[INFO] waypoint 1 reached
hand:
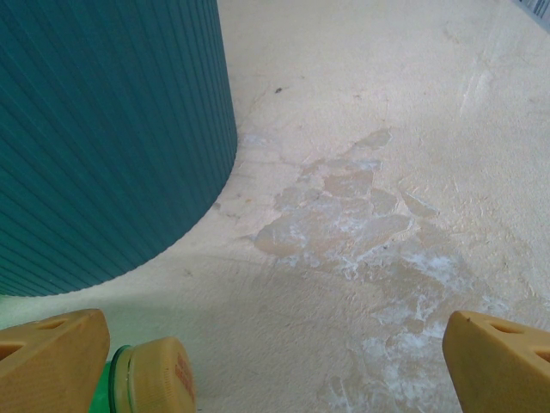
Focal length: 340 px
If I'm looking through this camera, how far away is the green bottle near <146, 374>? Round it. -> 4 in
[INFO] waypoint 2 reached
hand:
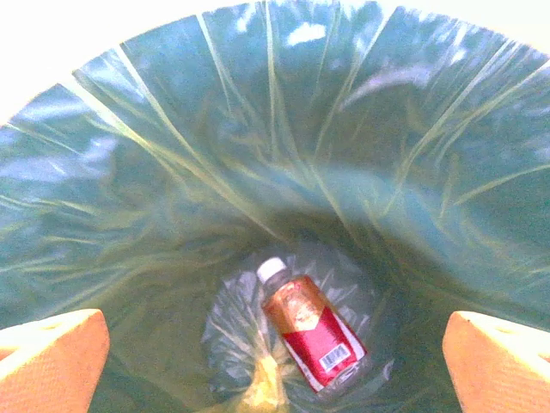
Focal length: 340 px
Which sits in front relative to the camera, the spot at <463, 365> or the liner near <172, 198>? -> The spot at <463, 365>
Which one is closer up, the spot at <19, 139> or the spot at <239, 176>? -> The spot at <19, 139>
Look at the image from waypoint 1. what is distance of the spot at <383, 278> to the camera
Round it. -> 6 in
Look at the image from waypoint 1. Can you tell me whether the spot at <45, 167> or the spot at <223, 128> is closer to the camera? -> The spot at <45, 167>
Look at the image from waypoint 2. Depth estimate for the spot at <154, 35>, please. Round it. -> 5 in
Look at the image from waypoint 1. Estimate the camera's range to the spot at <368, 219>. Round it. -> 7 in
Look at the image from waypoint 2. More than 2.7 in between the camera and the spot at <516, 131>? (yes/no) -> Yes
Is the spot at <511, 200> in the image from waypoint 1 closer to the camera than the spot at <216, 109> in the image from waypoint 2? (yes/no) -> No
